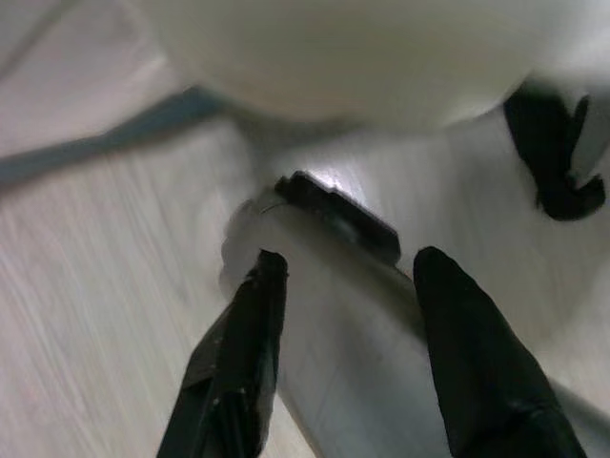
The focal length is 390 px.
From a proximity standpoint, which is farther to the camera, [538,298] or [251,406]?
[538,298]

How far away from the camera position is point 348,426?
0.362 feet

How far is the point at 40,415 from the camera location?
511 mm

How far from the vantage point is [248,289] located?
88 mm

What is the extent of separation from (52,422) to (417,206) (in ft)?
1.811

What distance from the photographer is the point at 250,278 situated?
0.308ft

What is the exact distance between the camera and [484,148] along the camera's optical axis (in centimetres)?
49.0

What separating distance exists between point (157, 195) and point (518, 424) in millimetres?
479

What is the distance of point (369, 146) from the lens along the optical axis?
488 millimetres

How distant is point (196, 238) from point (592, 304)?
0.516m

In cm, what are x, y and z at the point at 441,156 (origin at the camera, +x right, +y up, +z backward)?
(16.5, 8.9, -49.1)

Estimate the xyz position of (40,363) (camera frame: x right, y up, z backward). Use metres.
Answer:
(-0.350, -0.175, -0.504)

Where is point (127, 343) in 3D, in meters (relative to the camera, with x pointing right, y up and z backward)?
(-0.237, -0.149, -0.504)

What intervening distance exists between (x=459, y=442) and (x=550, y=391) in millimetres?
19

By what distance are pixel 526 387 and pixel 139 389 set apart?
0.548m

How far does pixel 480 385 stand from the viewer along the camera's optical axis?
0.066 m

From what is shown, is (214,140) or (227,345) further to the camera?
(214,140)

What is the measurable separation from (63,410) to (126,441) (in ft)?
0.301

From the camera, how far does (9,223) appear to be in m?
0.474

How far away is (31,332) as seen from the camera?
49.7 cm

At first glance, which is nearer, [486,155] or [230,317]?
[230,317]
